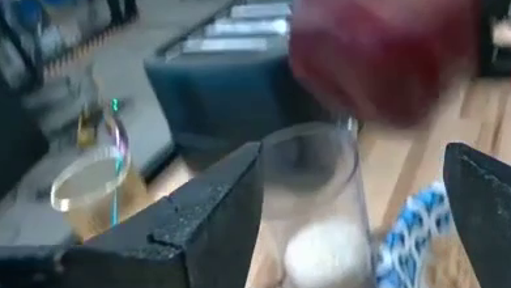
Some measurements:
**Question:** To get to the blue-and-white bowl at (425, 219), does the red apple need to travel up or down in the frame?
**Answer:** down

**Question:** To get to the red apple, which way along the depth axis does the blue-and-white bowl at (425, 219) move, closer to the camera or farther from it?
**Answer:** closer

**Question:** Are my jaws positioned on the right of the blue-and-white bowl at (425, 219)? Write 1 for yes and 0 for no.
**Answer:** 0

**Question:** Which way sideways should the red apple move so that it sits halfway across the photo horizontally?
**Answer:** left

